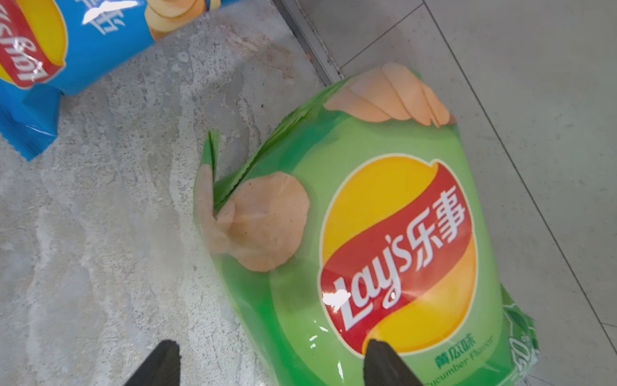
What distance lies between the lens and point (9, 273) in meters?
0.13

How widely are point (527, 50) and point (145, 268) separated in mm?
223

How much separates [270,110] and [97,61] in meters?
0.10

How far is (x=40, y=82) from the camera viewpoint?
10.7 centimetres

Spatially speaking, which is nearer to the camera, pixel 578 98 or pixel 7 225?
pixel 7 225

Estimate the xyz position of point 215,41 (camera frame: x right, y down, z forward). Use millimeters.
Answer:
(-57, -85, 180)

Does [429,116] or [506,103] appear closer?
[429,116]

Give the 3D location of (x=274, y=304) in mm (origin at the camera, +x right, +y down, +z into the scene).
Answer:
(-14, 40, 121)

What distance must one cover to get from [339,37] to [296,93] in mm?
71

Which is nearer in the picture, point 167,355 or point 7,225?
point 167,355

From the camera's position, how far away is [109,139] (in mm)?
154

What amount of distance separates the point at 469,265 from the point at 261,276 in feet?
0.31

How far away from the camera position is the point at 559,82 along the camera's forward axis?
17.0 cm

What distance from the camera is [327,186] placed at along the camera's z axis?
12.5cm

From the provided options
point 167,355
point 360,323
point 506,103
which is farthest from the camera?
point 506,103

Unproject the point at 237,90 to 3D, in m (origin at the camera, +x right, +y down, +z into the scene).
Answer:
(-0.044, -0.058, 0.185)

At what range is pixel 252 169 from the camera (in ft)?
0.44

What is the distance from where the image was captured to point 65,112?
0.14 m

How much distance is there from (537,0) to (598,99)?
0.05m

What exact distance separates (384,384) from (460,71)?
17.7 cm

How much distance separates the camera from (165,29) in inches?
4.85

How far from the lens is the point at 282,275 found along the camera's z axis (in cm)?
11.9

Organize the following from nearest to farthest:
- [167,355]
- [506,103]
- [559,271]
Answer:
[167,355] → [506,103] → [559,271]
